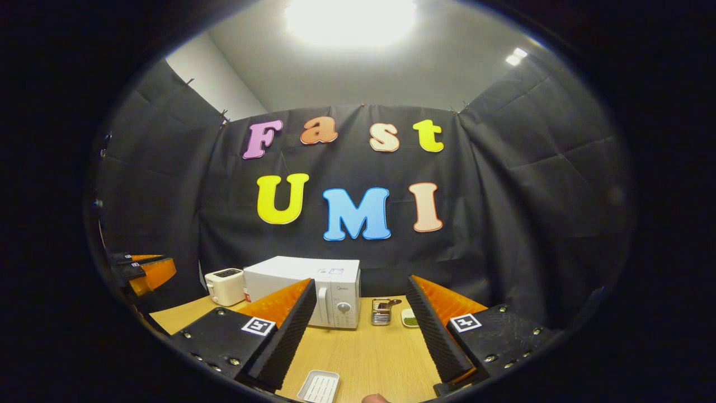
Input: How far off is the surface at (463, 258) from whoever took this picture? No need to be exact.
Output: 832 mm.
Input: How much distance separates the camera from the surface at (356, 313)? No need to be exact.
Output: 488 mm.
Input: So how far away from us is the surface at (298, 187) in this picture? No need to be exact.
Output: 933 mm.
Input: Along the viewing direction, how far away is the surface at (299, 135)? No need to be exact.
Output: 1012 mm.
